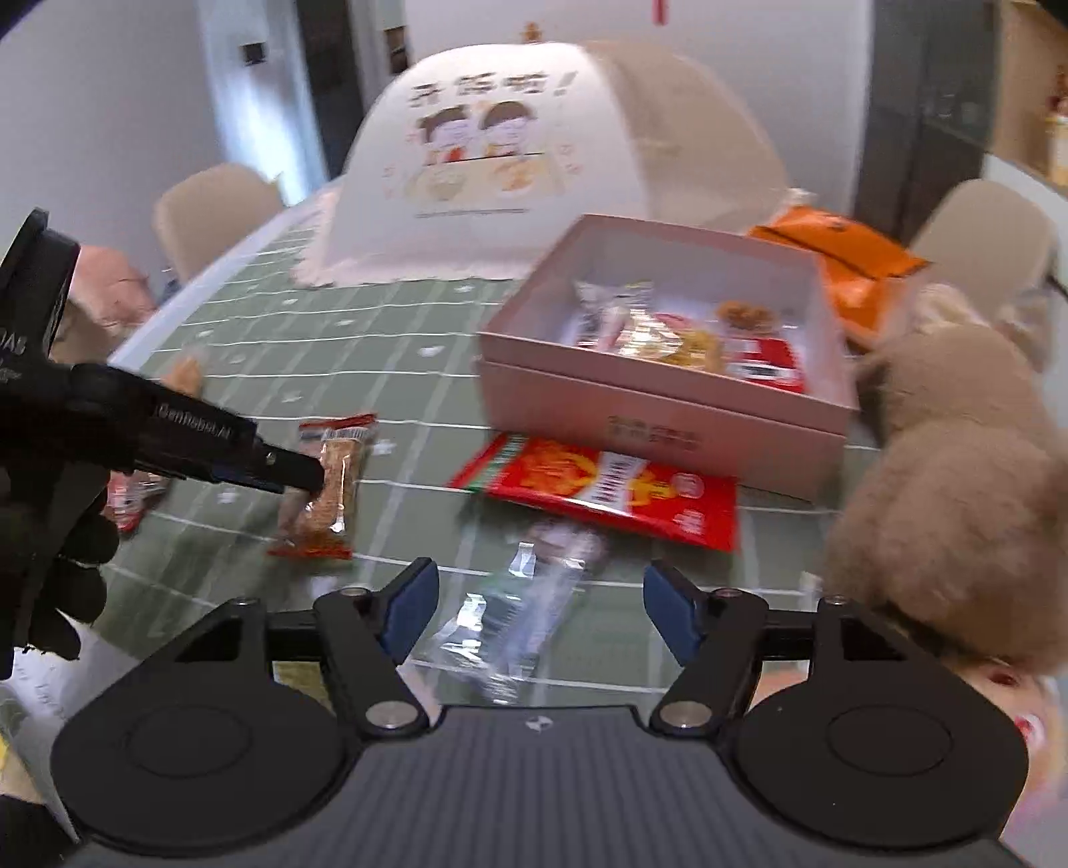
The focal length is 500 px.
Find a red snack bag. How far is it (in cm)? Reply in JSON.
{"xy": [625, 493], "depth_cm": 23.7}
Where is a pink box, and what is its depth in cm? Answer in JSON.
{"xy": [780, 441], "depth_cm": 22.6}
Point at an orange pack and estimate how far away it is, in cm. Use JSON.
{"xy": [866, 266], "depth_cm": 30.7}
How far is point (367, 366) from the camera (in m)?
0.361
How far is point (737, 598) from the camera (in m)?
0.090
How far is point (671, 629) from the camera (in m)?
0.105
